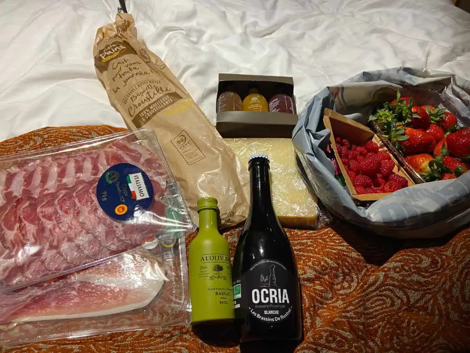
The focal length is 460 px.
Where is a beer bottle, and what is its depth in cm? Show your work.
Position in the image: (264, 269)
Endpoints: (257, 153), (270, 339)
Size in the image = sqrt((270 - 257)^2 + (339 - 153)^2) = 186 px
True size ≈ 22.3 cm
Distance from the camera = focal length * true size / size in the image = 460 * 22.3 / 186 = 55.2 cm
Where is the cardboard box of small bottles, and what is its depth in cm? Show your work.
Position in the image: (255, 106)
Endpoints: (216, 102), (296, 110)
Size in the image = sqrt((296 - 216)^2 + (110 - 102)^2) = 80 px
True size ≈ 12.5 cm
Distance from the camera = focal length * true size / size in the image = 460 * 12.5 / 80 = 71.9 cm
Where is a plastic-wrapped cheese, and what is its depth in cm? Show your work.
Position in the image: (282, 179)
Endpoints: (254, 138), (313, 226)
Size in the image = sqrt((313 - 254)^2 + (226 - 138)^2) = 106 px
True size ≈ 15.5 cm
Distance from the camera = focal length * true size / size in the image = 460 * 15.5 / 106 = 67.3 cm
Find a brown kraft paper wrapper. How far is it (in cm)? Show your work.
Position in the image: (170, 121)
Endpoints: (100, 28), (243, 219)
Size in the image = sqrt((243 - 100)^2 + (219 - 28)^2) = 239 px
True size ≈ 36.1 cm
Distance from the camera = focal length * true size / size in the image = 460 * 36.1 / 239 = 69.5 cm
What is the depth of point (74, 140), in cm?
69.6
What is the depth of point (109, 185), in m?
0.610
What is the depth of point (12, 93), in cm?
74.3
